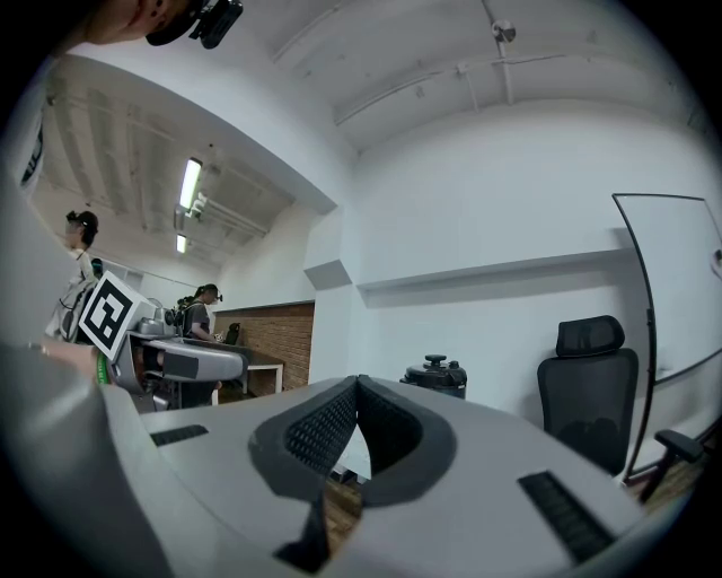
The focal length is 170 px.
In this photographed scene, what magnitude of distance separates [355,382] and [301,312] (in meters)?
1.763

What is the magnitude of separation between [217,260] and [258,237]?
2.642 m

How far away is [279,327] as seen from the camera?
1.926 m

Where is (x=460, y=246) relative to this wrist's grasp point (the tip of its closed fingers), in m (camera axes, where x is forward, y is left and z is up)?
(0.722, -0.548, 0.295)

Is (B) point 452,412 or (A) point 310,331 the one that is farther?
(A) point 310,331

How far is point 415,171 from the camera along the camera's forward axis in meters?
1.120

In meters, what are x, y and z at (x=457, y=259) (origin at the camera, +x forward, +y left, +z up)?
(0.826, -0.513, 0.172)

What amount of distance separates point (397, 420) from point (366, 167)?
1.900m

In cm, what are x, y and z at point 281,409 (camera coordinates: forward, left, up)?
(6.6, 3.7, -5.5)

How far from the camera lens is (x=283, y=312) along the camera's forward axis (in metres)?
1.943

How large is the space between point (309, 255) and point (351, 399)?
1.311m

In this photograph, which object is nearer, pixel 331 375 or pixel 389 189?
pixel 331 375

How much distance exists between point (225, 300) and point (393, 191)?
13.659 ft

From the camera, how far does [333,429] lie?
0.078 meters

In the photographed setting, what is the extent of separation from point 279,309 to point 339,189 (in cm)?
155.4

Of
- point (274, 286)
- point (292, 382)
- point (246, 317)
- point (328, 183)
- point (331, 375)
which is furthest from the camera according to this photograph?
point (246, 317)

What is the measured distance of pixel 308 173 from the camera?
104.2 cm

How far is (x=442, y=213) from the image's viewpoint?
0.928m

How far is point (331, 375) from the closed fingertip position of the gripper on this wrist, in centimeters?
112.7

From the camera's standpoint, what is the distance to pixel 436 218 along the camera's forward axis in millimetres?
948

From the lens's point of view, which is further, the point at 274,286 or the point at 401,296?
the point at 274,286

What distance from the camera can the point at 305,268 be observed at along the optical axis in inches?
50.54

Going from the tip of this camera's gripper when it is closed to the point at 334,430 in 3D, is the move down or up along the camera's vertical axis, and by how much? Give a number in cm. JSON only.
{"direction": "down", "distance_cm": 2.5}

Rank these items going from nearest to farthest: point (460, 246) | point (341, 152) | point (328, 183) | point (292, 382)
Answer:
1. point (460, 246)
2. point (328, 183)
3. point (341, 152)
4. point (292, 382)

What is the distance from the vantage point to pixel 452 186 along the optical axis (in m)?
0.924

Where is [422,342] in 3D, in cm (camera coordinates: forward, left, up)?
(98.5, -37.7, -31.4)

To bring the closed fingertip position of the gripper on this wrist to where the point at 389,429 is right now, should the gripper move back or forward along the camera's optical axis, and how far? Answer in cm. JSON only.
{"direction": "back", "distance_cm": 3.1}
